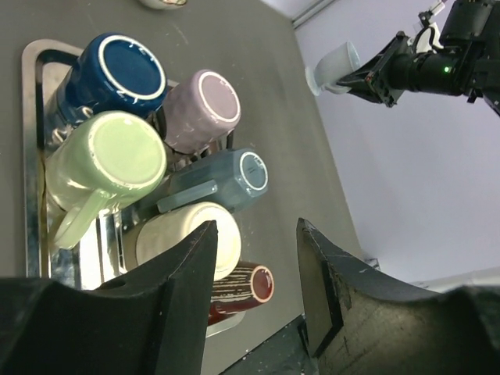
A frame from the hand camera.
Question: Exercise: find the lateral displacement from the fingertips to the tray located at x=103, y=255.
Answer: 6.2 in left.

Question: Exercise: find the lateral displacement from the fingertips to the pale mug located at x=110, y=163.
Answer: 4.8 in left.

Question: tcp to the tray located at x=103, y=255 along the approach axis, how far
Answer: About 2.6 in.

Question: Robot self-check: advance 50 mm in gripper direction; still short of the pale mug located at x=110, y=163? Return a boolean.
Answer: True

